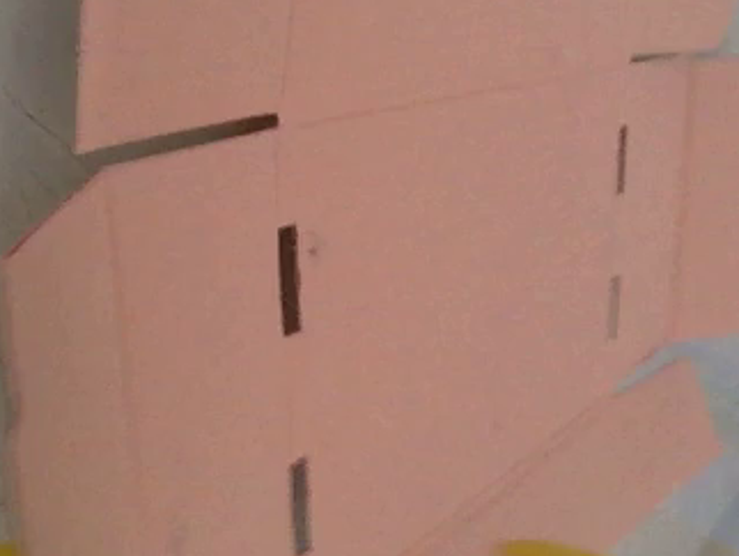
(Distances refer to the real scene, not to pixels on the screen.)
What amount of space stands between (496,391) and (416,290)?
54mm

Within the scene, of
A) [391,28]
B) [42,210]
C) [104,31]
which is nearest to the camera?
[104,31]

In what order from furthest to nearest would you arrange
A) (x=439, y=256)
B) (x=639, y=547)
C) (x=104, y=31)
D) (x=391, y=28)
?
(x=639, y=547) > (x=439, y=256) > (x=391, y=28) > (x=104, y=31)

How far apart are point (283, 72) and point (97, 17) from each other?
0.036 m

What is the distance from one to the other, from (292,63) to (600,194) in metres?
0.139

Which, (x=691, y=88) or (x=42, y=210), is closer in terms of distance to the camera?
(x=42, y=210)

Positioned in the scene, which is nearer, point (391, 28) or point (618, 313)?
point (391, 28)

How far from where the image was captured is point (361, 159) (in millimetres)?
163

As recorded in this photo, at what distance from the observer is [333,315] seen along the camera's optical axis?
0.167 meters

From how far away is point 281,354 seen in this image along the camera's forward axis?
156mm

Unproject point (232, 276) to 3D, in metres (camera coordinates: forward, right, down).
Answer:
(0.141, -0.022, 0.000)

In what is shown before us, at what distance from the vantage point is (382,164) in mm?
169

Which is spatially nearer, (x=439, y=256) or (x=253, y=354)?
(x=253, y=354)

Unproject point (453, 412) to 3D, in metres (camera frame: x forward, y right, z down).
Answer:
(0.215, 0.019, 0.031)

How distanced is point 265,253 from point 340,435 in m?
0.046

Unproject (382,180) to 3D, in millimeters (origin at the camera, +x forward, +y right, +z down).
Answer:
(170, 2, -18)

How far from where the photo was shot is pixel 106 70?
114 mm

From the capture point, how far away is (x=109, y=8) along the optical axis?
112 millimetres

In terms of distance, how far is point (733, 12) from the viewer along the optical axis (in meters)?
0.311

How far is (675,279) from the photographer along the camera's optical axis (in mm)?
322

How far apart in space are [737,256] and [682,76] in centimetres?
7.3

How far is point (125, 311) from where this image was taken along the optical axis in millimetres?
123
